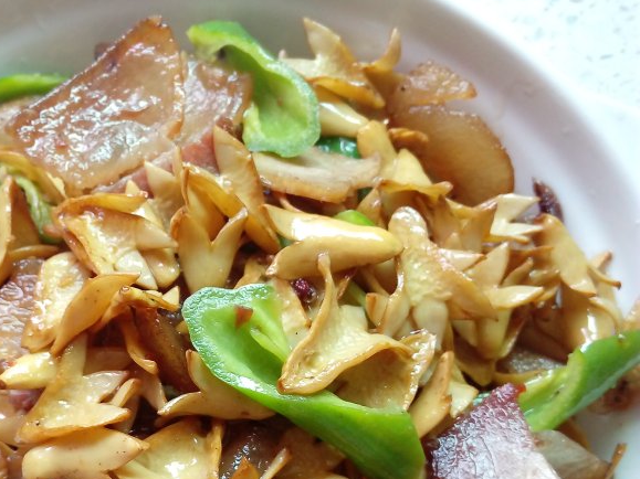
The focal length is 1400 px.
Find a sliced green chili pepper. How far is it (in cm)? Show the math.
Location: (255, 375)
Edges: (187, 298), (413, 477)
Span in pixels = √((413 - 187)² + (477 - 298)²) = 288 px
Actual span ≈ 6.2 cm
Distance from the camera = focal length × actual span / span in pixels = 1400 × 6.2 / 288 = 30.1 cm
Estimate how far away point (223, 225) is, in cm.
31.8
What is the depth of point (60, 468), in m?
0.294
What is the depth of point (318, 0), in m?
0.357
